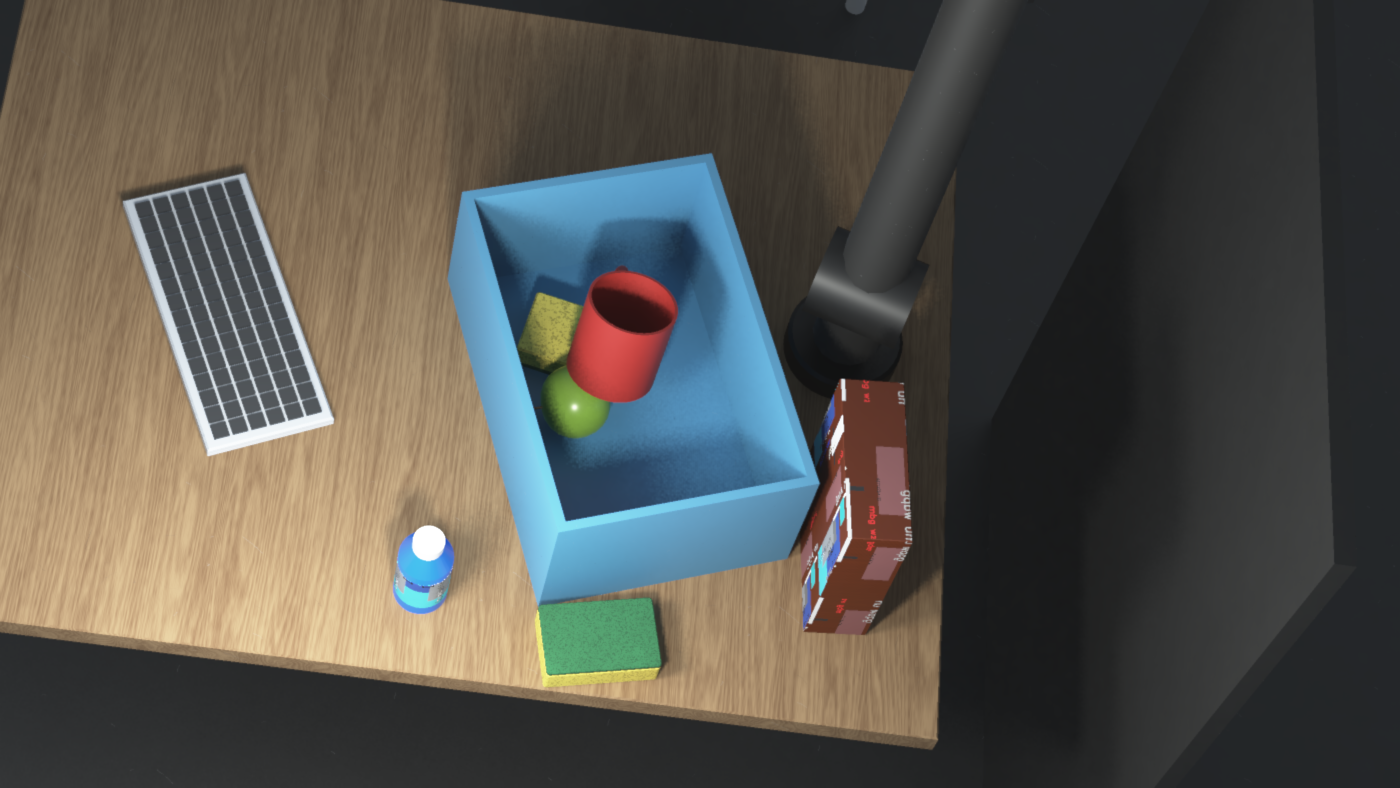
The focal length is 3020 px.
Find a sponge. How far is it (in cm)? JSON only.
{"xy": [597, 642], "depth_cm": 292.6}
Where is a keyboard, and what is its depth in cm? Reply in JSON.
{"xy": [227, 314], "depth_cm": 305.6}
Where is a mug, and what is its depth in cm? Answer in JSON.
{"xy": [621, 336], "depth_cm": 294.0}
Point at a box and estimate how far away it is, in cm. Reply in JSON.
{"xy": [856, 508], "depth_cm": 283.2}
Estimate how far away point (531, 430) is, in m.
2.87
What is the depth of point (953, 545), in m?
3.96
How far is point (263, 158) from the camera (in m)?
3.17
